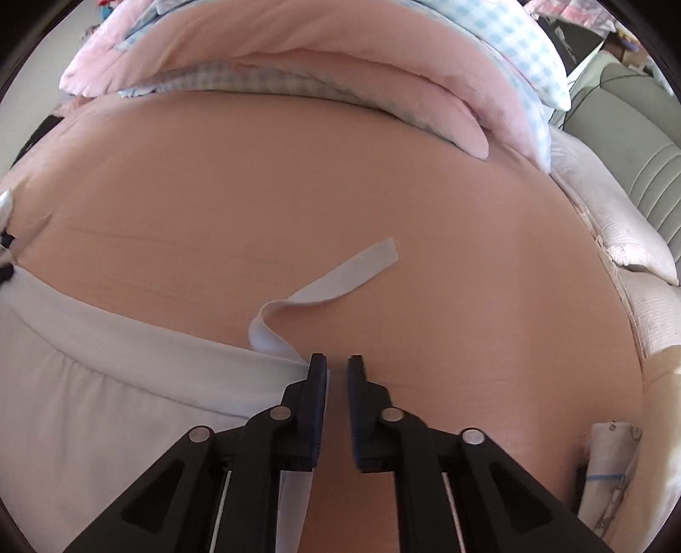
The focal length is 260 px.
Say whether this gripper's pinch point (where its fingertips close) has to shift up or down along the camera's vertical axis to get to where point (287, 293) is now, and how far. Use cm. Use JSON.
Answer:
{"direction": "up", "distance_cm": 3.8}

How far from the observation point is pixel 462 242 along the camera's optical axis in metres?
0.171

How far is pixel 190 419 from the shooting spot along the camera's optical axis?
0.085 meters

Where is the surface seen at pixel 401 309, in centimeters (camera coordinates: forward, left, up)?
(13.4, -3.2, -0.7)

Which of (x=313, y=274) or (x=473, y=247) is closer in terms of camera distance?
(x=313, y=274)

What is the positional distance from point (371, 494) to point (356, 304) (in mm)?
91

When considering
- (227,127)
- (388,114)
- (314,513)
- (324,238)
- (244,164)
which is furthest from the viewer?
(388,114)

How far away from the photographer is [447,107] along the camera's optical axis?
248mm

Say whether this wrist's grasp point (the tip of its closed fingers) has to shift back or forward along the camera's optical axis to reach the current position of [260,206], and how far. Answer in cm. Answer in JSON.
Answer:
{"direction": "forward", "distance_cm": 3.2}

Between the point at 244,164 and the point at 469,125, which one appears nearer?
the point at 244,164

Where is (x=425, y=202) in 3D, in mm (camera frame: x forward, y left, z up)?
(189, -67, 73)

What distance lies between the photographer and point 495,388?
0.116m

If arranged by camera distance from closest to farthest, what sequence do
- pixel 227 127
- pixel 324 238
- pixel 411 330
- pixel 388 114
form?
1. pixel 411 330
2. pixel 324 238
3. pixel 227 127
4. pixel 388 114

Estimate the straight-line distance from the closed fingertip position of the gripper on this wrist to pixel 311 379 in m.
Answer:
0.040

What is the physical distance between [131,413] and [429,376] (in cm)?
13.7

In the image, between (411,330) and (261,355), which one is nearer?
(261,355)

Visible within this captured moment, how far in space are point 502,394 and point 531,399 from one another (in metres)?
0.025

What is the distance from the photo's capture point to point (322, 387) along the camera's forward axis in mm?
92

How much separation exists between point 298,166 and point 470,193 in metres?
0.158

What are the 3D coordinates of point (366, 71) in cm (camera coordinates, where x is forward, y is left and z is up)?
(23.7, -3.3, 28.0)

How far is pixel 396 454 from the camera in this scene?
0.202 ft

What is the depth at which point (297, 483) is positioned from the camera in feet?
0.267

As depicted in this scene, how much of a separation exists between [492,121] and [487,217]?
179 mm

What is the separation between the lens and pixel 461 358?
0.123 m

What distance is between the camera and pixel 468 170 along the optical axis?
243 mm

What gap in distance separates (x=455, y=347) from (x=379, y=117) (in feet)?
1.015

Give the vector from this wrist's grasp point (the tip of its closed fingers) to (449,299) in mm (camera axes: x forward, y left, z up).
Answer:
(13, -62, 34)
